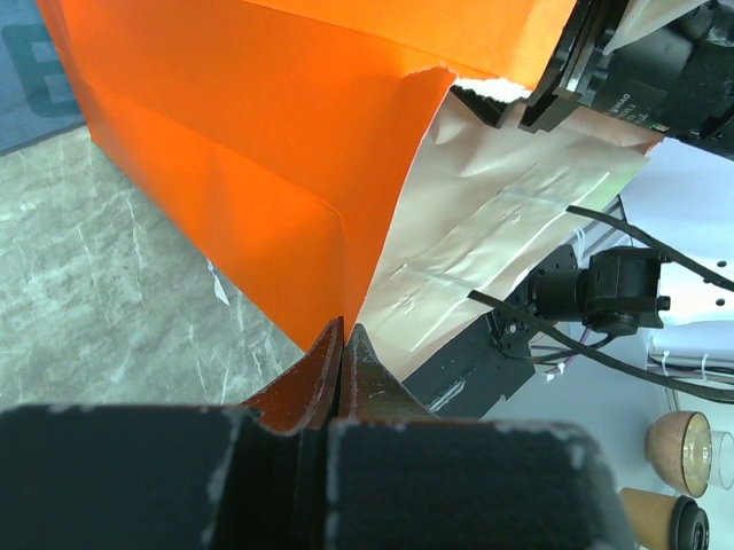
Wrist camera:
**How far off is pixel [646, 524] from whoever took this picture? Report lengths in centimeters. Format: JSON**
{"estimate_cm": 59.0}

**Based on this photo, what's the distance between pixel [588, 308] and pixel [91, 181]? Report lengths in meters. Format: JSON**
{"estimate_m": 0.463}

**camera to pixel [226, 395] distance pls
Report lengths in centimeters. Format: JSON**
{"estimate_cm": 32.5}

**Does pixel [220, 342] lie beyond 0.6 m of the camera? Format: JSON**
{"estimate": false}

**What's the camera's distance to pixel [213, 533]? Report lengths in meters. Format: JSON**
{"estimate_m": 0.032}

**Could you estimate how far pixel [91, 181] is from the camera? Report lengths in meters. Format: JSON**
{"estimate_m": 0.280}

